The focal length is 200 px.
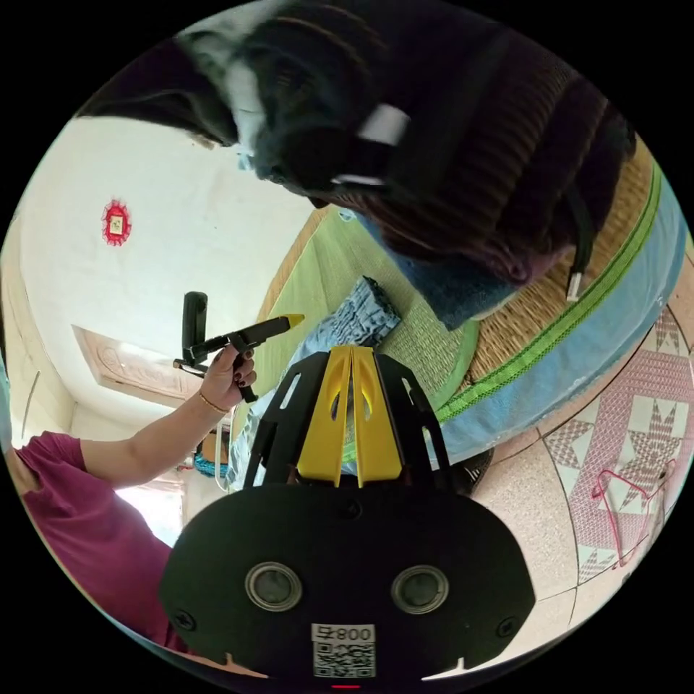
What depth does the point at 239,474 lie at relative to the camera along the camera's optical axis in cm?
69.6

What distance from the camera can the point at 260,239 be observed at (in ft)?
2.82

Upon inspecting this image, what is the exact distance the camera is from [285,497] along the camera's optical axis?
4.6 cm

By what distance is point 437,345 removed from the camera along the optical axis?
19.3 centimetres

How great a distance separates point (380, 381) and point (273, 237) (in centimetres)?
104.1

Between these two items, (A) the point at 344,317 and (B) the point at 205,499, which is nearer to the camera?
(A) the point at 344,317

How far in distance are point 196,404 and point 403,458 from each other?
0.38 meters

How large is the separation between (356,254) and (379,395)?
1.167ft

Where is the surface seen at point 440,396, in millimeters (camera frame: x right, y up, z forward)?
(86, -41, 179)

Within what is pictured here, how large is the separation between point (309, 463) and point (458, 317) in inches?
5.20

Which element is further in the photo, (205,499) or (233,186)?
(205,499)

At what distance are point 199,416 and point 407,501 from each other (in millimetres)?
388

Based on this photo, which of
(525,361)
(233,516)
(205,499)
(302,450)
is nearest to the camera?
(233,516)

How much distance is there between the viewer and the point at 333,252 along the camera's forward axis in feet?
1.53

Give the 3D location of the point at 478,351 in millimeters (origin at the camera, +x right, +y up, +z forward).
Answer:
(114, 1, 159)

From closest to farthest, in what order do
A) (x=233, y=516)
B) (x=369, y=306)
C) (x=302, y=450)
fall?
(x=233, y=516) < (x=302, y=450) < (x=369, y=306)

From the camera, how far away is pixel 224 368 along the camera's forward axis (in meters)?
0.28

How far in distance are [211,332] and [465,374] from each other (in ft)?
4.95

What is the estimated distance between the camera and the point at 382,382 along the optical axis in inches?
3.58

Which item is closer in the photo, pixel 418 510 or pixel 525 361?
pixel 418 510

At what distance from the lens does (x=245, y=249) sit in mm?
878

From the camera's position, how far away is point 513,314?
5.41 inches

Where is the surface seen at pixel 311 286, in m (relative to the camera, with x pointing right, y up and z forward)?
(-0.102, 0.178, 0.524)
